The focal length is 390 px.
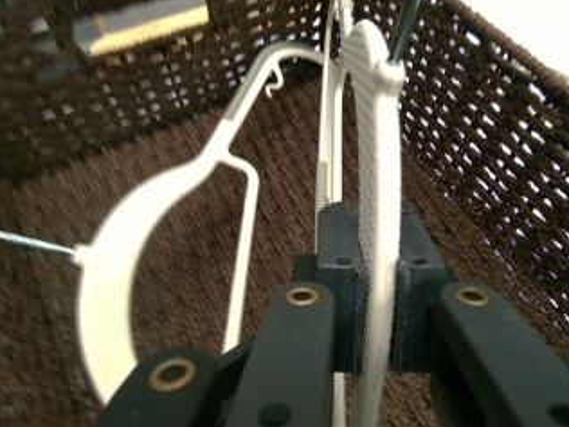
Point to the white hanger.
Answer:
(379, 213)

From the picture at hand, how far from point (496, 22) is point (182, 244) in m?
0.371

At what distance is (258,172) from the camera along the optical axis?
0.921 feet

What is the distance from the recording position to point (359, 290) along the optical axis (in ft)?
0.259

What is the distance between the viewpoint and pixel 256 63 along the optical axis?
0.943 ft

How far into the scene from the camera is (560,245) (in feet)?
0.644

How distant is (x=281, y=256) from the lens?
9.90 inches

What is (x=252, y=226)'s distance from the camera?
0.263 m

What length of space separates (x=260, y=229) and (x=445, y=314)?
0.200 metres

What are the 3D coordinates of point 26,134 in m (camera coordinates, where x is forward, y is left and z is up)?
(0.264, 0.163, 0.050)

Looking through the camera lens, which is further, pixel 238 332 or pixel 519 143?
pixel 238 332

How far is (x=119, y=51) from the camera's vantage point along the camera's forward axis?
25.2 cm

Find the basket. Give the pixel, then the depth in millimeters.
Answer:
(526,177), 196 millimeters

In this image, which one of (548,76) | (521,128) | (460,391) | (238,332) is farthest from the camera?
(238,332)

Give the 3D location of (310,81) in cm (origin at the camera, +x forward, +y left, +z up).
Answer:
(32.4, -2.2, 10.9)

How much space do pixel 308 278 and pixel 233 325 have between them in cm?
16.1

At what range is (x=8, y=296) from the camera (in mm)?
211

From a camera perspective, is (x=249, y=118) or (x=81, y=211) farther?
(x=249, y=118)

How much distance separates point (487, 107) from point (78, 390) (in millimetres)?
267
